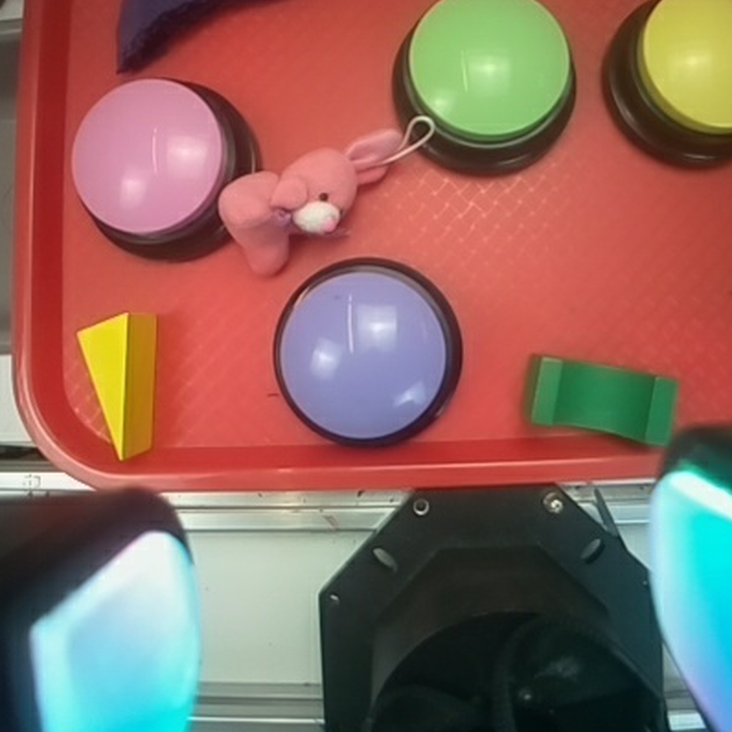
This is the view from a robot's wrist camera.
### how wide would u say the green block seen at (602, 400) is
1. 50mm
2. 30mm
2.

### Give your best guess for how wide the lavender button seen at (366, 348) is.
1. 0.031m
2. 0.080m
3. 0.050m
2.

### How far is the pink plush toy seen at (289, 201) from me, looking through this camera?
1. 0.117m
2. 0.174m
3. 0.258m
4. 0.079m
3.

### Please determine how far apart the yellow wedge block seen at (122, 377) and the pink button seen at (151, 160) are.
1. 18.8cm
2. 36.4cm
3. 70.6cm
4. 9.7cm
4.

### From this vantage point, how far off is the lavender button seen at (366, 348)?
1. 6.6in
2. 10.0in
2.

